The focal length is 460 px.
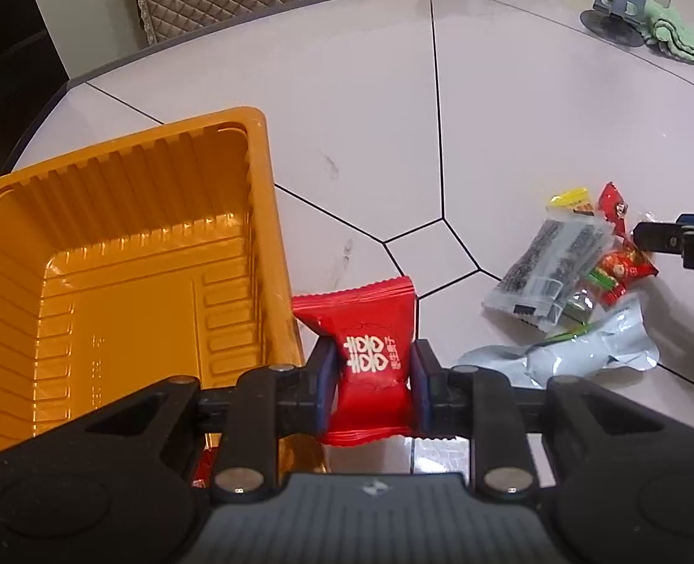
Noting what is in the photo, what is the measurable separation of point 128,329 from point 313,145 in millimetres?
189

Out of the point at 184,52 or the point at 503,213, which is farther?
the point at 184,52

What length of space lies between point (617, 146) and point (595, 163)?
0.122 ft

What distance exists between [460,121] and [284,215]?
16.2 centimetres

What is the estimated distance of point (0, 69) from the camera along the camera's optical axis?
1900 mm

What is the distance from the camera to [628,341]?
0.22 meters

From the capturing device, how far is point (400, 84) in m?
0.37

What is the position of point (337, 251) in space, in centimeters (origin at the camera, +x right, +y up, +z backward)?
(-0.6, 1.9, -29.0)

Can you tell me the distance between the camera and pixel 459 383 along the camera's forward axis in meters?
0.11

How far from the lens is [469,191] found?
0.31m

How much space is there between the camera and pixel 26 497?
0.167 ft

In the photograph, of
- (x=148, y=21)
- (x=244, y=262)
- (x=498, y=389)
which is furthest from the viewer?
(x=148, y=21)

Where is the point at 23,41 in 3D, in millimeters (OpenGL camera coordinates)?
(-1996, 1374, -1976)

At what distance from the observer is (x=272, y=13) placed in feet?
1.50

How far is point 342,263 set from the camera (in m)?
0.28

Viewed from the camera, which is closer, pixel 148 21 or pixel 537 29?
pixel 537 29

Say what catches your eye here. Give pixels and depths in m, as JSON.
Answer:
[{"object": "dark packet", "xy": [562, 260], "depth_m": 0.239}, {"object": "silver pouch", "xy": [584, 355], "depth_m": 0.218}, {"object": "orange plastic tray", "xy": [140, 192], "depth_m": 0.278}, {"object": "red snack packet", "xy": [366, 316], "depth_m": 0.156}]

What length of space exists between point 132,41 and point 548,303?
135.4 centimetres
